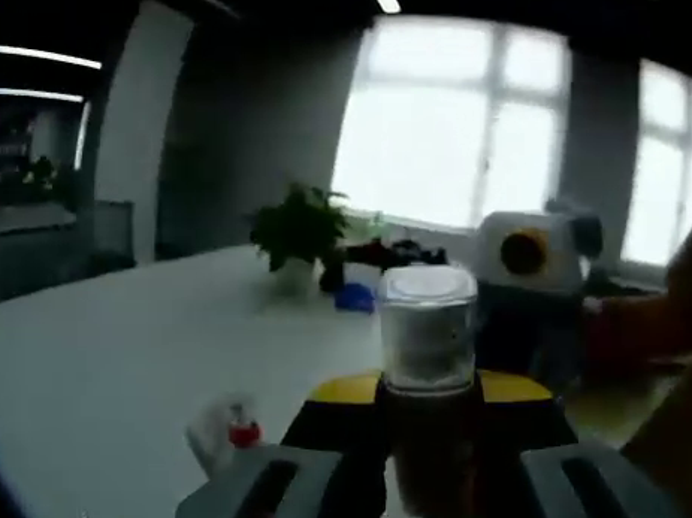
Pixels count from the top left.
From the camera's viewpoint, the closer of the surface at (510, 185) and the surface at (236, 384) is the surface at (236, 384).
Between the surface at (489, 145) and the surface at (374, 209), the one closer to the camera is the surface at (489, 145).
The surface at (626, 91) sits 1.43 m from the camera.
The z-distance from the camera to the surface at (393, 169) is 2.32 m.
